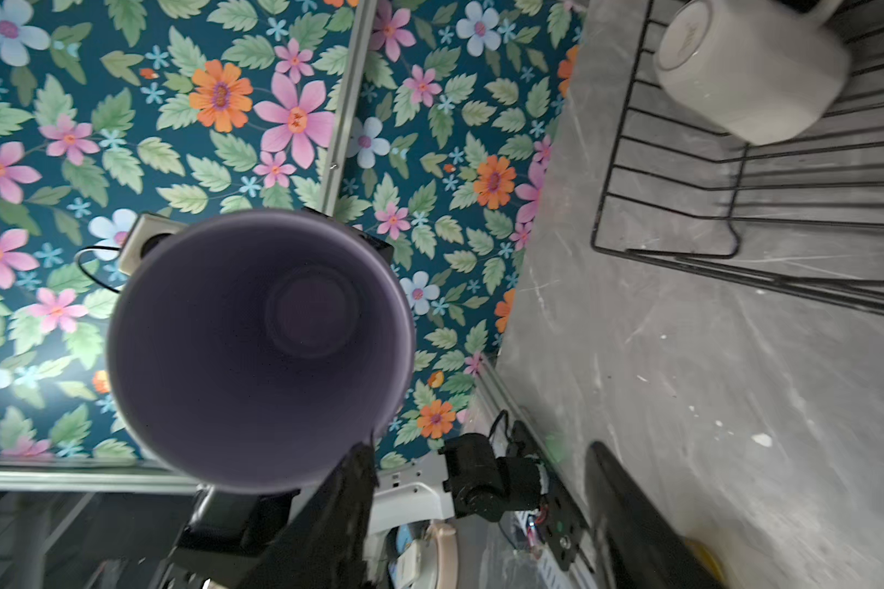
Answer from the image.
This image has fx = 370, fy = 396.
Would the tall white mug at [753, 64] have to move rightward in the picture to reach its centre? no
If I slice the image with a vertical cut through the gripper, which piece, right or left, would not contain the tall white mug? left
